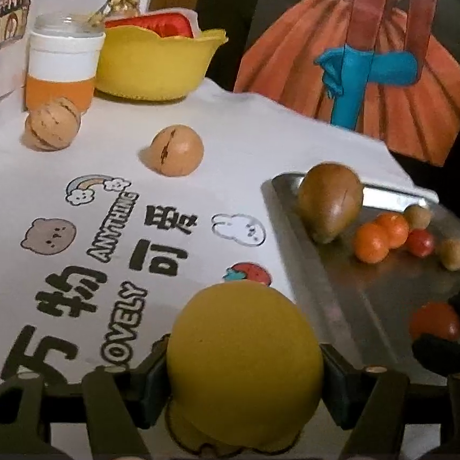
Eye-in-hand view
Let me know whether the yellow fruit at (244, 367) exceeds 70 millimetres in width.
nope
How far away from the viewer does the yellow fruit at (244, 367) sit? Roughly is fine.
118 millimetres
